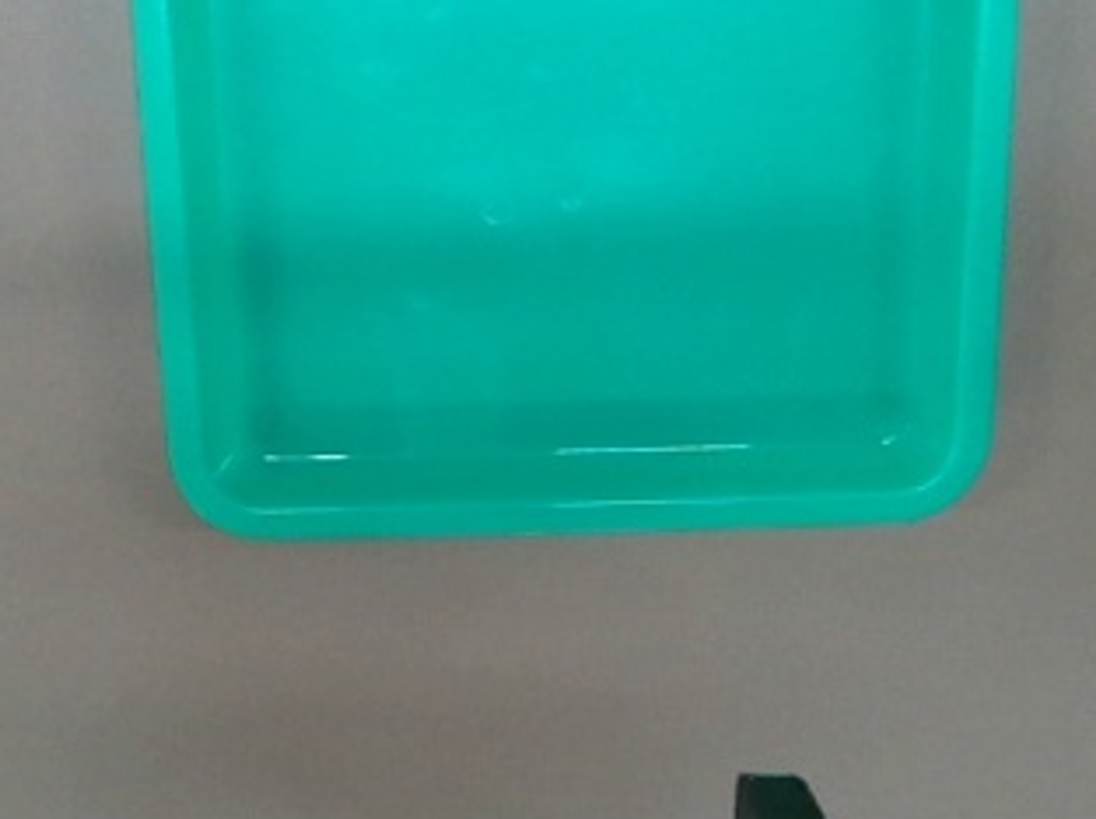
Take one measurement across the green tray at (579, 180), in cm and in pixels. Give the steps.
Real size ≈ 32.6 cm
Edges: (151, 206), (1005, 184)
Size in the image = sqrt((1005 - 151)^2 + (206 - 184)^2) = 854 px
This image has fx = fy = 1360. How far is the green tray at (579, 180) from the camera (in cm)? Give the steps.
Distance = focal length * real size / size in the image = 1360 * 32.6 / 854 = 51.9 cm
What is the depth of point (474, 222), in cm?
55.1
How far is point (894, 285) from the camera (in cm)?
55.5
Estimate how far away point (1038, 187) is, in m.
0.55
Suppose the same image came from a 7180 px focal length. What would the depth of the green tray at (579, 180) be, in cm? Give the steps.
Distance = focal length * real size / size in the image = 7180 * 32.6 / 854 = 274.1 cm
